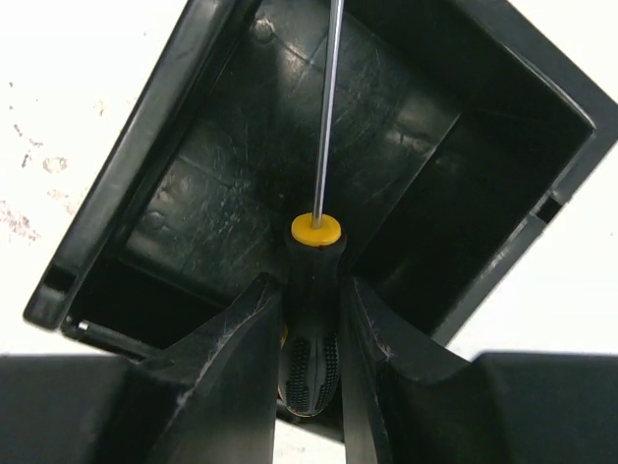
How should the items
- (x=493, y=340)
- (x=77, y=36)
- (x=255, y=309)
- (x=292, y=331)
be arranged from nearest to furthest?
(x=255, y=309) → (x=292, y=331) → (x=77, y=36) → (x=493, y=340)

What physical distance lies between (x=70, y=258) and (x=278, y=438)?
185 millimetres

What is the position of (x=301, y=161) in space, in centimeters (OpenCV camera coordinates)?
(-0.3, -3.1, 18.9)

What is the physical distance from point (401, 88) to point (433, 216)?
57 millimetres

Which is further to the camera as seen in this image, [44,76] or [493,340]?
[493,340]

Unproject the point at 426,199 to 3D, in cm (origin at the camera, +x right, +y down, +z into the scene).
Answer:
(5.2, -1.4, 18.5)

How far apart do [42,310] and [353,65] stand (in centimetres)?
14.1

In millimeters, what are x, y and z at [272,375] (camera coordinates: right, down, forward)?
(-10, 38, 115)

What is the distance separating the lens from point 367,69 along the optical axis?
0.177 m

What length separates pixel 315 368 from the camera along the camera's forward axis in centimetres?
13.1

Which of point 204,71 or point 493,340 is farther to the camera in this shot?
point 493,340

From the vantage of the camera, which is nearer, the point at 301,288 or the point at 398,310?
the point at 301,288

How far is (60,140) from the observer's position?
17.5 cm

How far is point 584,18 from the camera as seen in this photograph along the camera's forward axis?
18.3cm

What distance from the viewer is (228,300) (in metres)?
0.210

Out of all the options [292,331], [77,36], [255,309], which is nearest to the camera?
[255,309]

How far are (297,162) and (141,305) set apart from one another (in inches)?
3.56

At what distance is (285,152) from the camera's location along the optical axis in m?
0.187

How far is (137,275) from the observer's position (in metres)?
0.192

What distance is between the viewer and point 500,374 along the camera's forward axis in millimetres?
33

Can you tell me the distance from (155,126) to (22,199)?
0.368 ft

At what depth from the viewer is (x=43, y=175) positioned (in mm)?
179

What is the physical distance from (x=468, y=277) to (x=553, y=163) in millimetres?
45
